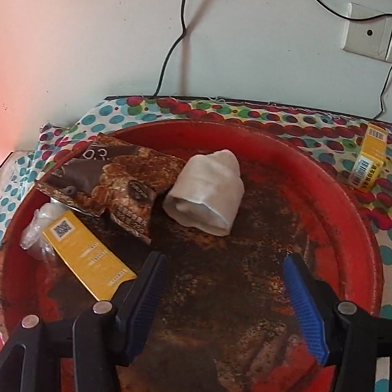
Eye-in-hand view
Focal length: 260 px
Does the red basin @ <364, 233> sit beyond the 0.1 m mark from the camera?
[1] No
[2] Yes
2
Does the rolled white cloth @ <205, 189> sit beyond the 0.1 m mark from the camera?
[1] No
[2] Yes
2
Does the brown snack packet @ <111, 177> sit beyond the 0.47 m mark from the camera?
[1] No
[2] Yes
1
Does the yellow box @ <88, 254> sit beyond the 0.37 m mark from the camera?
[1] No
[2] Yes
1
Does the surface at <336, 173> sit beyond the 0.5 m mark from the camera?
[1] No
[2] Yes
1
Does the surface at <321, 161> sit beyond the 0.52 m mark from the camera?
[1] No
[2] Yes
1
